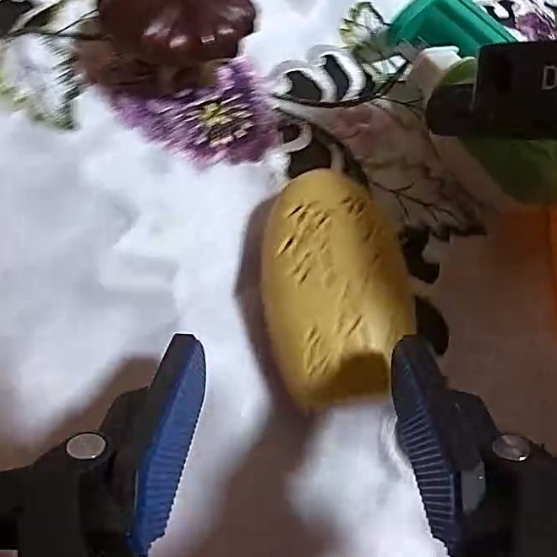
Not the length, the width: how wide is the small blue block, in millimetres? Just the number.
No small blue block in view

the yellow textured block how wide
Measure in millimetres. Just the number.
44

